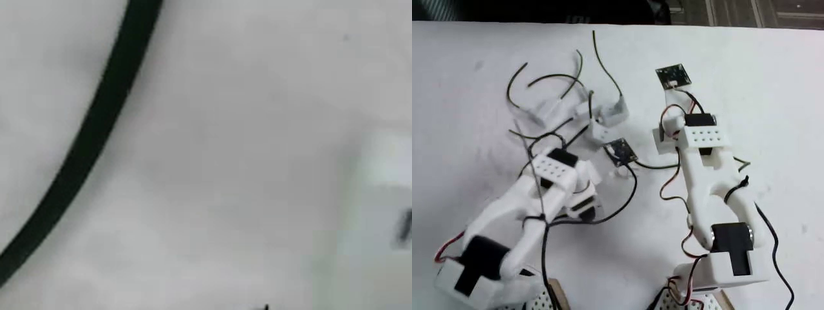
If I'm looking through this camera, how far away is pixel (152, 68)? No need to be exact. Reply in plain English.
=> 122 mm or so.
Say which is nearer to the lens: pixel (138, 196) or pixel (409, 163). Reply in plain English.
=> I'd say pixel (409, 163).
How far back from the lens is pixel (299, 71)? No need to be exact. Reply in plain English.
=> Around 117 mm.
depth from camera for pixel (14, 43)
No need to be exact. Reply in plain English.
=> 125 mm from the camera.
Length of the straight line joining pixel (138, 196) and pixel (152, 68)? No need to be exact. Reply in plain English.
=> I get 24 mm.
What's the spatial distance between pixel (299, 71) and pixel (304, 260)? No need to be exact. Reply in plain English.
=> About 35 mm apart.
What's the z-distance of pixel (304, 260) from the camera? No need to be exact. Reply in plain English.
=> 127 mm or so.
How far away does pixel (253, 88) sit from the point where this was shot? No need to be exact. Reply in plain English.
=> I'd say 119 mm.
